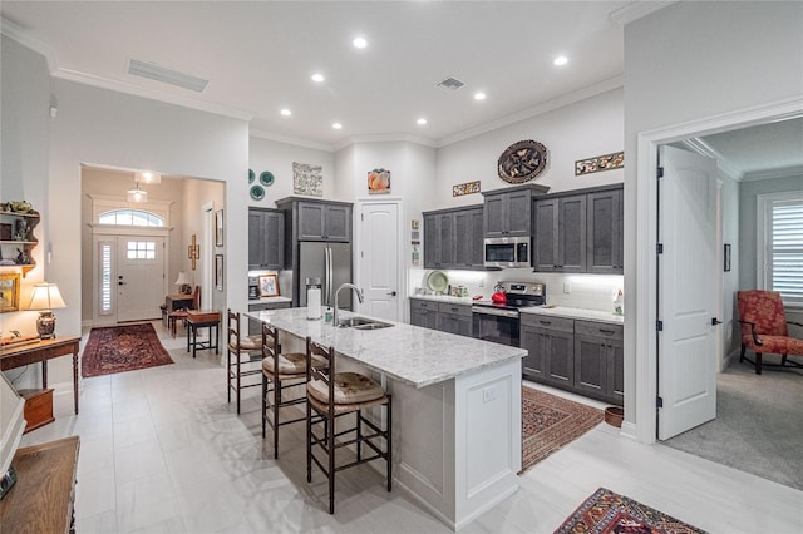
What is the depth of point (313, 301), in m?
3.658
